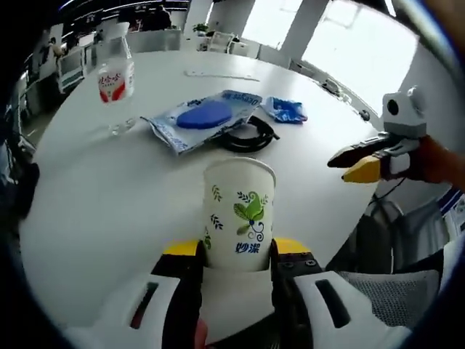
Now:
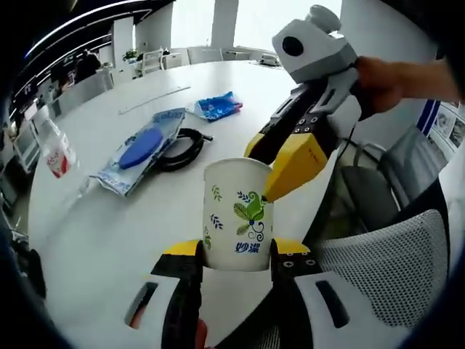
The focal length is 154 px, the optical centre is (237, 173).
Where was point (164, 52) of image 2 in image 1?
[234, 39]
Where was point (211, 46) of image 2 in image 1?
[280, 50]
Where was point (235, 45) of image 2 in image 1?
[302, 59]
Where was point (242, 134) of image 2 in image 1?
[302, 146]
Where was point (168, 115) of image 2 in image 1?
[242, 97]
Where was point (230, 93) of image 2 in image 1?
[299, 104]
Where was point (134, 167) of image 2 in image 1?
[193, 130]
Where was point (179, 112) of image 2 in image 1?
[255, 99]
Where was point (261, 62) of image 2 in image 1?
[323, 85]
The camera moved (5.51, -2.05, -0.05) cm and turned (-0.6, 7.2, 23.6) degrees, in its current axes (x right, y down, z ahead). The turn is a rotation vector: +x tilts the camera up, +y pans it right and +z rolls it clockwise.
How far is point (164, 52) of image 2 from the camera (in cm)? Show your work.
Same point in image 1: (234, 39)
Lens distortion: too large to triangulate
Depth by eye ≈ 223.6 cm
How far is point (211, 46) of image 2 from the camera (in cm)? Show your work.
Same point in image 1: (280, 50)
Lens distortion: too large to triangulate
Depth by eye ≈ 233.6 cm
